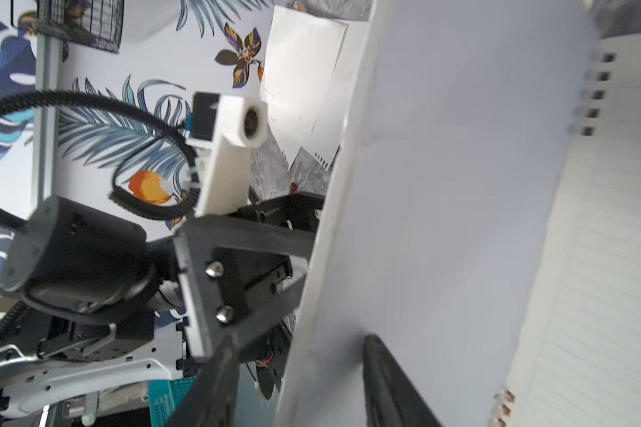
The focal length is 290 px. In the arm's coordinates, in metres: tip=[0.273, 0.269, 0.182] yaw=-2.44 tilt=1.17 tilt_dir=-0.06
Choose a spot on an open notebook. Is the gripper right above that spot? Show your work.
Open notebook: at (622, 292)
Going straight down, the gripper lands at: (549, 311)
Error right in the picture ≈ 0.034 m
Error up in the picture ≈ 0.013 m
Picture right, in the arm's axes = (cos(yaw), sin(yaw)) = (cos(-2.44), sin(-2.44)) = (-0.764, -0.645)
Picture up, in the arm's axes = (-sin(yaw), cos(yaw)) = (0.645, -0.764)
Move = error right × picture right + error up × picture up = 0.034 × (-0.764, -0.645) + 0.013 × (0.645, -0.764) = (-0.018, -0.032) m
New position = tip + move = (0.273, 0.269) + (-0.018, -0.032) = (0.255, 0.237) m
Length of the move = √((-0.018)² + (-0.032)²) = 0.037 m
Lined up (within 0.02 m)? 0.037 ≥ 0.02, so no
